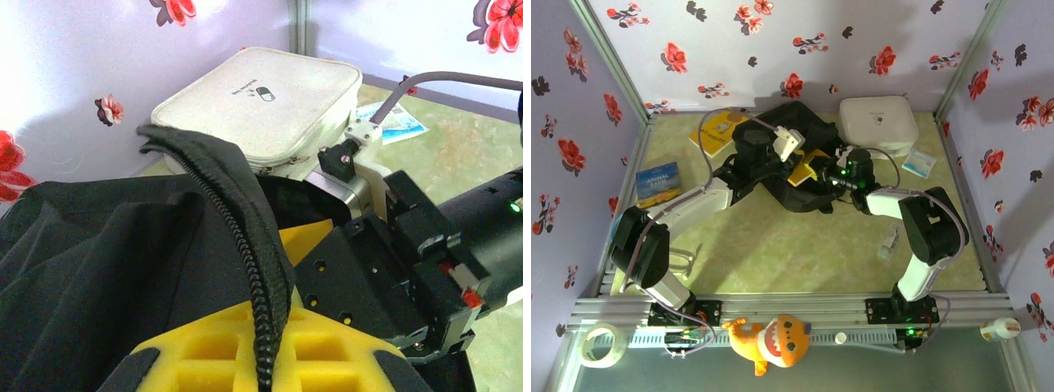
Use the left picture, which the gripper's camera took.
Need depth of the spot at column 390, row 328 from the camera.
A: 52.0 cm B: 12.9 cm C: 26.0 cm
B
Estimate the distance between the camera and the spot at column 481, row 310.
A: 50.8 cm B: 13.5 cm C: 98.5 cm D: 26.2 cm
B
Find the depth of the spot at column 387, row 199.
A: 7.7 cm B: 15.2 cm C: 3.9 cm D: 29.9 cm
B
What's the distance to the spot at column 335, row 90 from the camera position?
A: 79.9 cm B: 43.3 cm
B
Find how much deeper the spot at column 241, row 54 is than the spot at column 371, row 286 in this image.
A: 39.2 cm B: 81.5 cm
A
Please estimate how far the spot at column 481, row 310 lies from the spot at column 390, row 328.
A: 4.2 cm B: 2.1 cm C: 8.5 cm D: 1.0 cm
A
